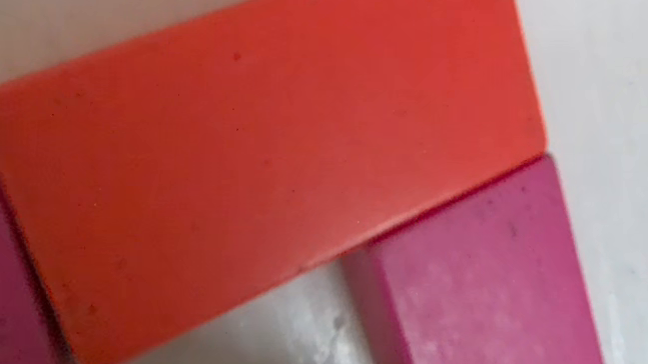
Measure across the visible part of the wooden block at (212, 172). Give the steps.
True size ≈ 5.9 cm
Opposite edges: (24, 237), (527, 65)
Size in pixels = √((527 − 24)² + (237 − 65)²) = 532 px
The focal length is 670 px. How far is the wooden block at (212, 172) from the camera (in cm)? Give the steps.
Depth = focal length × true size / size in pixels = 670 × 5.9 / 532 = 7.4 cm
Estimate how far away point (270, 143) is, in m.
0.073
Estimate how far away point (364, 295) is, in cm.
8.8
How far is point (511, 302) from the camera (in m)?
0.087
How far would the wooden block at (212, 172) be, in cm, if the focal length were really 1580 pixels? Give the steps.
Depth = focal length × true size / size in pixels = 1580 × 5.9 / 532 = 17.5 cm
